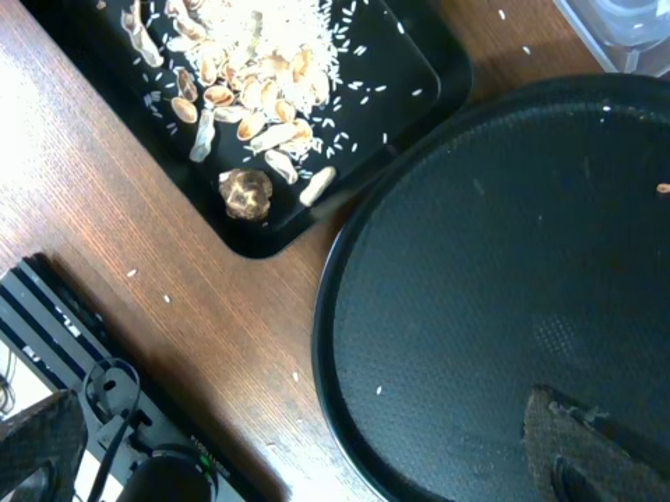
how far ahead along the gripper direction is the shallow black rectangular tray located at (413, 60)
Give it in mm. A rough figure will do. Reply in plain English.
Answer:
Projected onto the approach axis, the distance from the fingertips to the shallow black rectangular tray located at (413, 60) comes to 257 millimeters.
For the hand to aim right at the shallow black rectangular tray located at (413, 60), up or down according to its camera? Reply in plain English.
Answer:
For the jaws to point directly at the shallow black rectangular tray located at (413, 60), the camera frame direction is up.
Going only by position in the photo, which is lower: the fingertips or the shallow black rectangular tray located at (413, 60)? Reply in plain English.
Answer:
The fingertips are lower in the photo.
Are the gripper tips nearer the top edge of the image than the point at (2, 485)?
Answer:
Yes.
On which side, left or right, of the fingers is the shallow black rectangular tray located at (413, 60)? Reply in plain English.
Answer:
To bring the tool in line with the shallow black rectangular tray located at (413, 60), nudge it right.
